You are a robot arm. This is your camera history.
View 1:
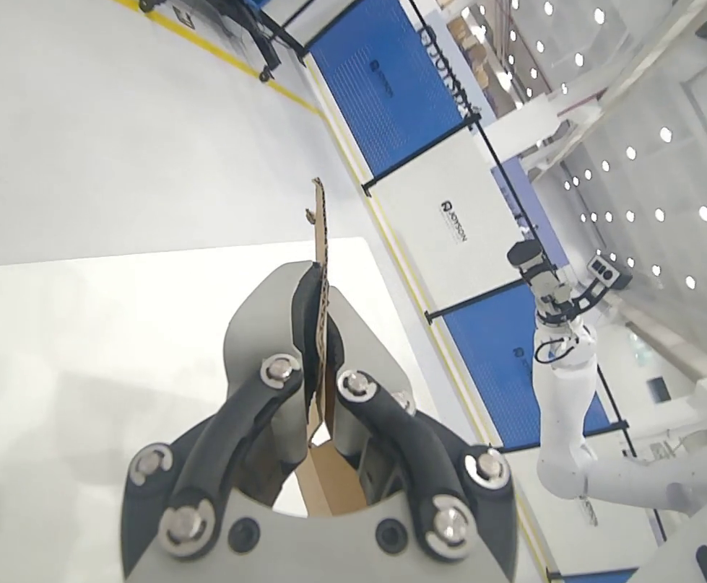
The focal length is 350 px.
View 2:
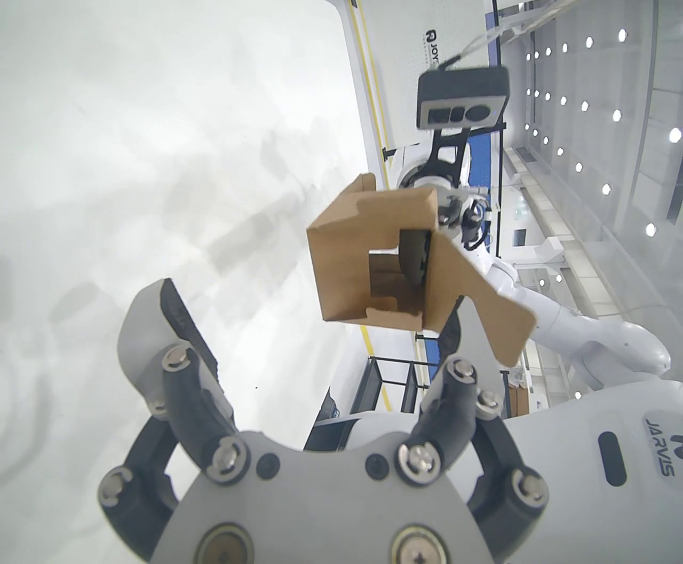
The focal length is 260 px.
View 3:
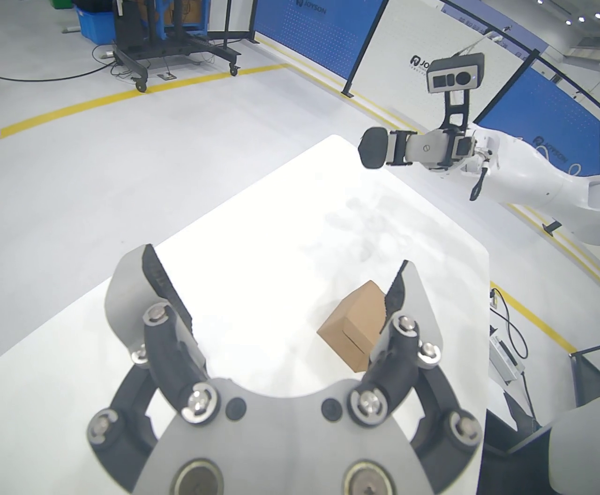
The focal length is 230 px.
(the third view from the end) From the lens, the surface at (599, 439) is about 3.12 m away.
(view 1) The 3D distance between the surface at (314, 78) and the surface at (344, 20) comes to 0.57 m.
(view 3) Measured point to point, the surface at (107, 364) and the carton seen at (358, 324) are 0.28 m apart.
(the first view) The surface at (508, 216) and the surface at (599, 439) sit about 2.13 m from each other.
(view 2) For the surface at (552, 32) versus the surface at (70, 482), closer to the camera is the surface at (70, 482).
